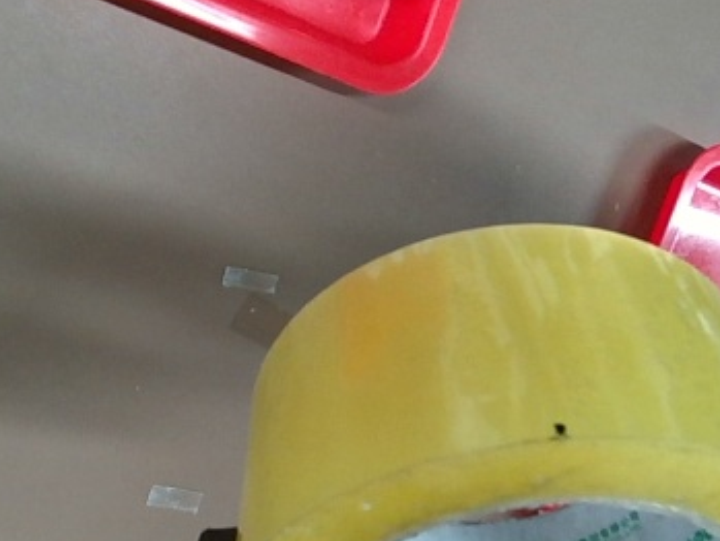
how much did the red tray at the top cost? Can't tell the tray's price from a photo.
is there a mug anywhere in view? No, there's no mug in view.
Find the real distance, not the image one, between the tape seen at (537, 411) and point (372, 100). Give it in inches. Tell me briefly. About 13.8 inches, straight-line.
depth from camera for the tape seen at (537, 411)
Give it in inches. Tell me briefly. The depth is 4.4 inches.
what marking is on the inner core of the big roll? The pale core has green printing on it, plus a bit of red.
